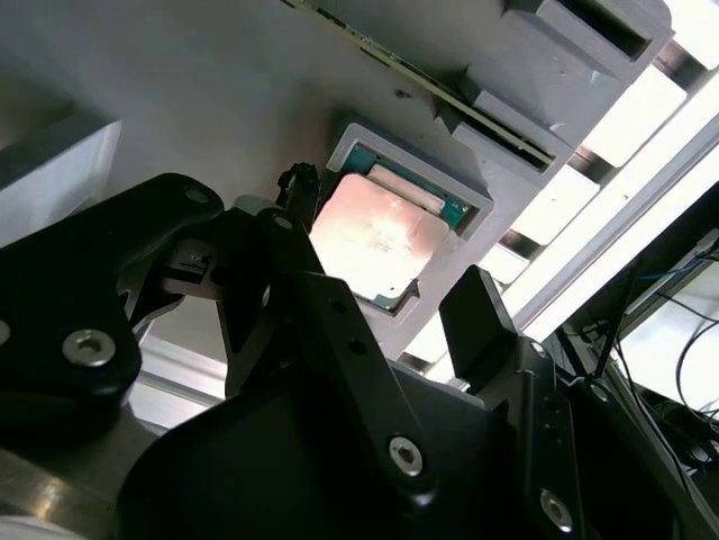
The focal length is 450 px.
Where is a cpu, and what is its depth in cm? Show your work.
Position in the image: (376, 239)
Edges: (324, 205), (420, 271)
Apparent size = √((420 - 324)² + (271 - 205)²) = 116 px
Real size ≈ 4.4 cm
Distance = focal length · real size / apparent size = 450 · 4.4 / 116 = 17.1 cm
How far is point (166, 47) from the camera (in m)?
0.138
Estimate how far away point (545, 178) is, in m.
0.134
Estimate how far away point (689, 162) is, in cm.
16.5
